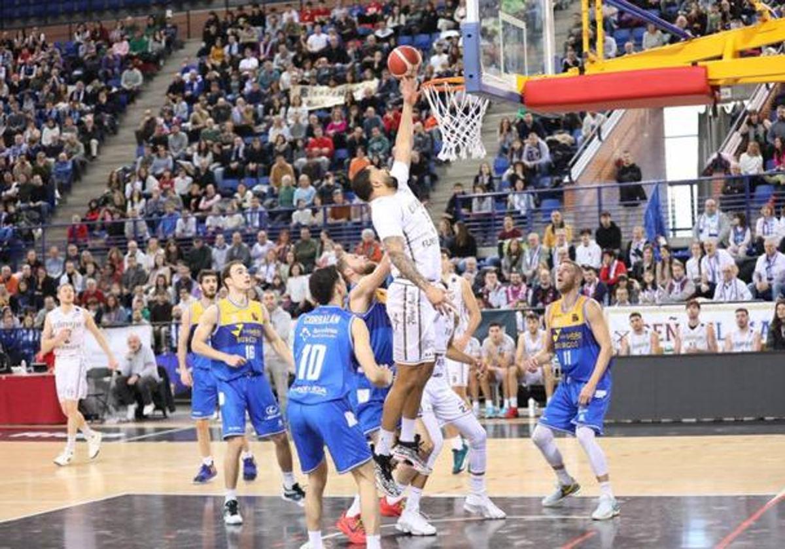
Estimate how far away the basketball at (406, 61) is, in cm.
1019.5
